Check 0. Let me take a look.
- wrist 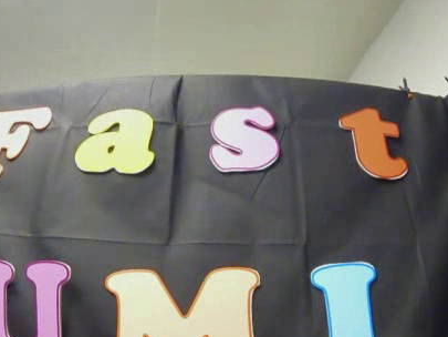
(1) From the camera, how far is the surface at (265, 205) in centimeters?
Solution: Roughly 83.0 cm.
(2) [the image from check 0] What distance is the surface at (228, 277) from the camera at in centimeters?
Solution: 72.2 cm, roughly.
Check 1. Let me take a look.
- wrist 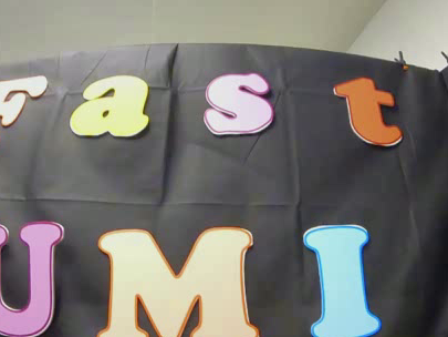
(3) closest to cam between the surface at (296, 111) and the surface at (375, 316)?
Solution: The closer one is the surface at (375, 316).
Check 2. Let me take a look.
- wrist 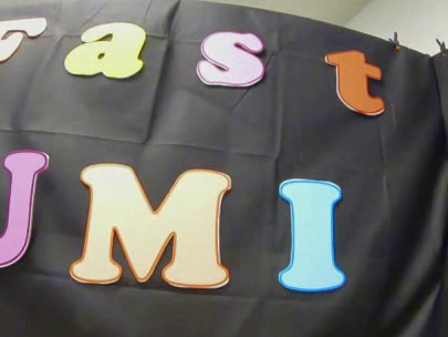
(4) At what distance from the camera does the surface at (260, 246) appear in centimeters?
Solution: Approximately 77.0 cm.
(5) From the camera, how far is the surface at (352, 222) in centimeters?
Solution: 83.8 cm.
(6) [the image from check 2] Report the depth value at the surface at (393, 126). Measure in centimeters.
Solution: Close to 97.5 cm.
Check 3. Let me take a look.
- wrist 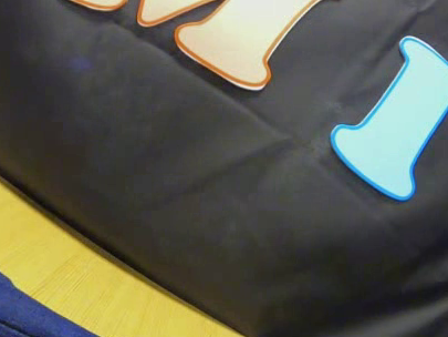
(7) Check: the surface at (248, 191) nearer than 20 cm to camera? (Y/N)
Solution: N
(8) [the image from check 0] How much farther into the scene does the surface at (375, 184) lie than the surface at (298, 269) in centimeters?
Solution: Depth difference is 14.0 cm.
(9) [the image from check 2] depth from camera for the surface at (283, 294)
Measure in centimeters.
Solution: That's 74.4 cm.
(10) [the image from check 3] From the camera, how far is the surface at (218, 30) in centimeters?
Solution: The surface at (218, 30) sits about 43.3 cm away.
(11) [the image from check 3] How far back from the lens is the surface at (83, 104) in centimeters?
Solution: 43.4 cm or so.
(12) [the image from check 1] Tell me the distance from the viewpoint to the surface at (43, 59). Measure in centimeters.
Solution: Looks like 98.9 cm.
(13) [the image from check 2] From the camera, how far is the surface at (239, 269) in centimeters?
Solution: 74.2 cm or so.
